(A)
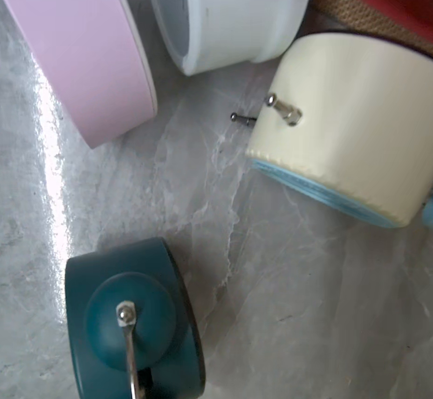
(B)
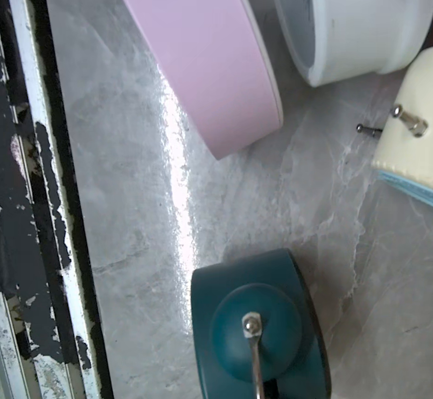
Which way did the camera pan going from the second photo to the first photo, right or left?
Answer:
right
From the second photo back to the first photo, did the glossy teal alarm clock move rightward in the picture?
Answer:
no
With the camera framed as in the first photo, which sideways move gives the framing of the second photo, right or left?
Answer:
left
